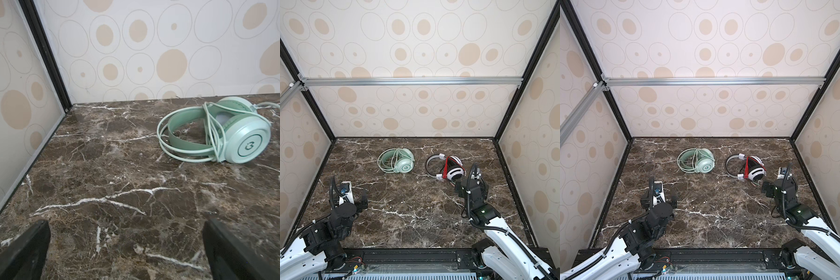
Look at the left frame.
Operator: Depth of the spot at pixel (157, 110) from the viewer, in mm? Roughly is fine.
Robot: Estimated at 548 millimeters.
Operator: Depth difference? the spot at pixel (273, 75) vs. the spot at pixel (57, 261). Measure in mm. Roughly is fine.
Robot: 333 millimeters, approximately.
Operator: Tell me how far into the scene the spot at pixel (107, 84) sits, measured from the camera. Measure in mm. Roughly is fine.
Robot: Roughly 614 millimeters.
